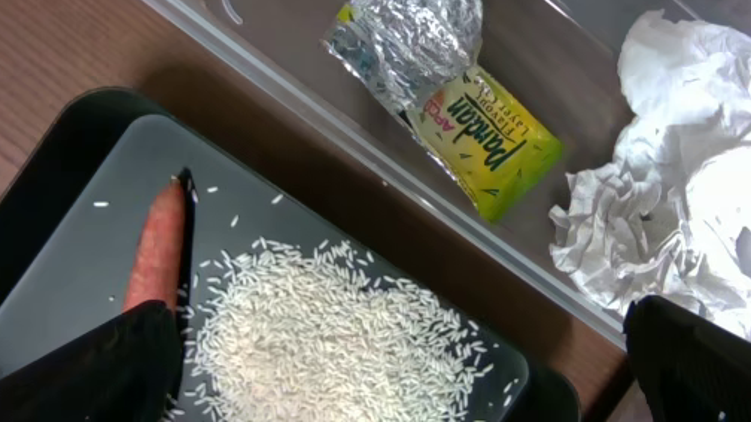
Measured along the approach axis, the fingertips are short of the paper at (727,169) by 11.2 centimeters.
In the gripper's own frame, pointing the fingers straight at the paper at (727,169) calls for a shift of 14.2 centimeters right and 2.4 centimeters down.
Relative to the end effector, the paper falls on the right.
